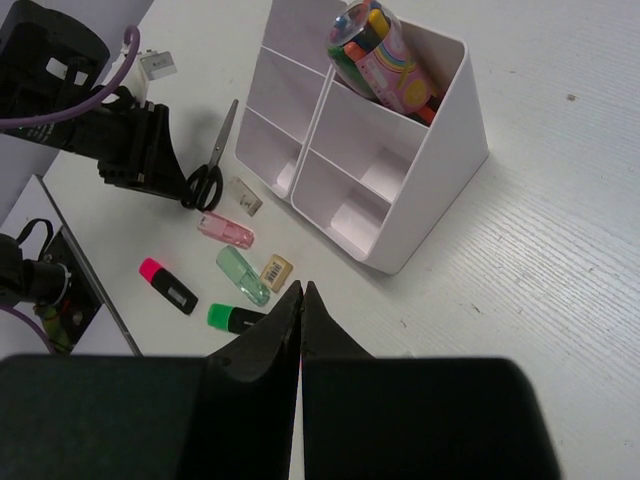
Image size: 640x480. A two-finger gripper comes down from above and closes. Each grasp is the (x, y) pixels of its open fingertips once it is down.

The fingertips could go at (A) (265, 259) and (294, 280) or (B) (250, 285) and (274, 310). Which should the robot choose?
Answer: A

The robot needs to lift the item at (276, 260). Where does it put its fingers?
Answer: [[265, 262], [291, 283]]

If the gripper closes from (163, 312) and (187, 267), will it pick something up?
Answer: Yes

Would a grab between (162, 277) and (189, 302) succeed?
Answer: No

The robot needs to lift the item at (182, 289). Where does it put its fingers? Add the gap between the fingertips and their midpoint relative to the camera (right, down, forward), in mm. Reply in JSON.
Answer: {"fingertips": [[161, 302], [179, 268]], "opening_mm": 49, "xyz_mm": [-188, 49, 490]}

